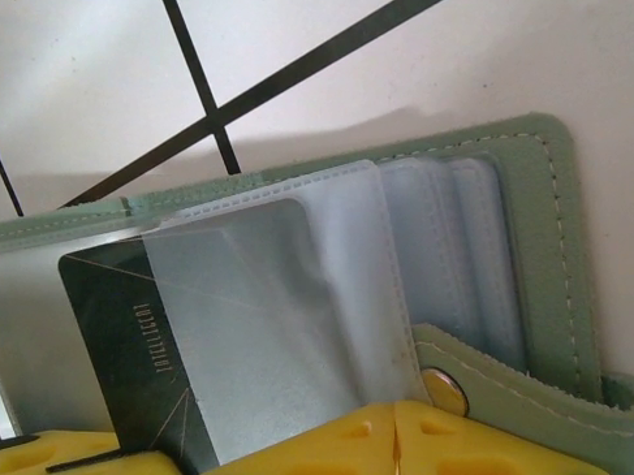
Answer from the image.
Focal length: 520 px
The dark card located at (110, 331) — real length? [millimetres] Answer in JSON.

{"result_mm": 48}

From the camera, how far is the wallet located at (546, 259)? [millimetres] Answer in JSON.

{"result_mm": 74}

